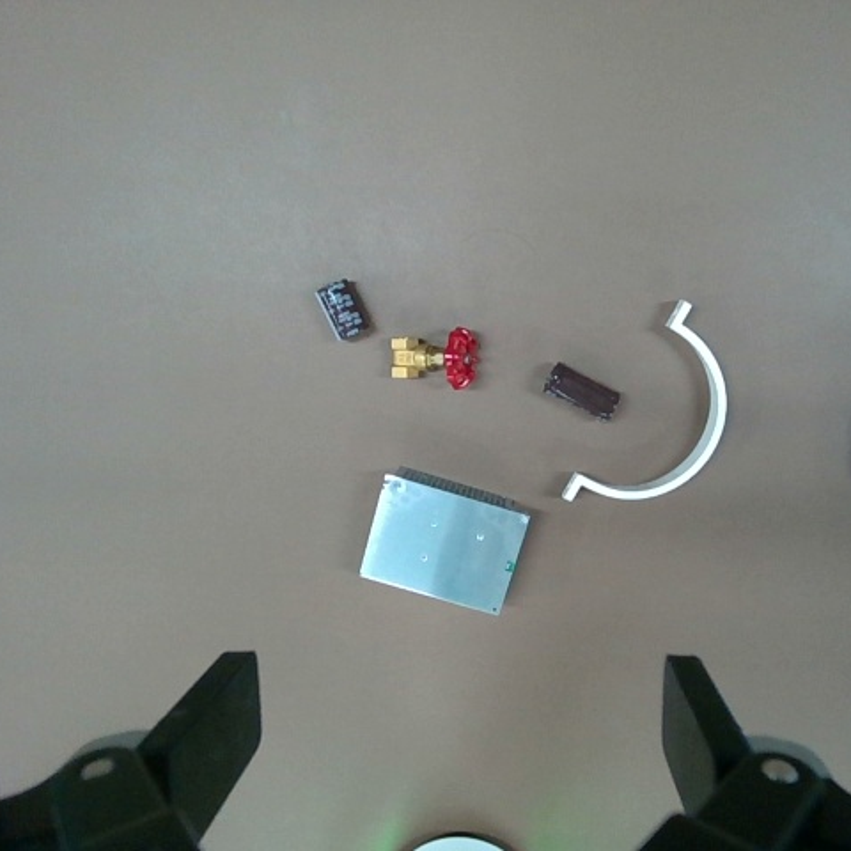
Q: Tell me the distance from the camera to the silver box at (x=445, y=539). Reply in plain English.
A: The estimated depth of the silver box from the camera is 23.7 inches.
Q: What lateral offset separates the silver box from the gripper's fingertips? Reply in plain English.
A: The TCP must translate sideways to align with the silver box, by 1.6 inches left.
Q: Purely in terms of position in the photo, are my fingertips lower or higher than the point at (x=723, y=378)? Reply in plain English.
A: The fingertips are lower in the photo.
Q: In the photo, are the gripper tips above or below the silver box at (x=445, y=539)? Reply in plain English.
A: In the photo, the gripper tips are below the silver box at (x=445, y=539).
